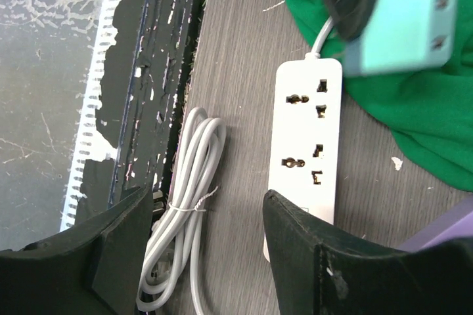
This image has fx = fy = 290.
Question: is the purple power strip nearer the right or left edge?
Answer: right

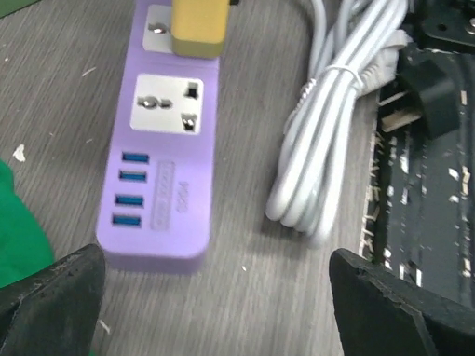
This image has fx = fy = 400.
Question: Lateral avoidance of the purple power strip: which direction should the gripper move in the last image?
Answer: right

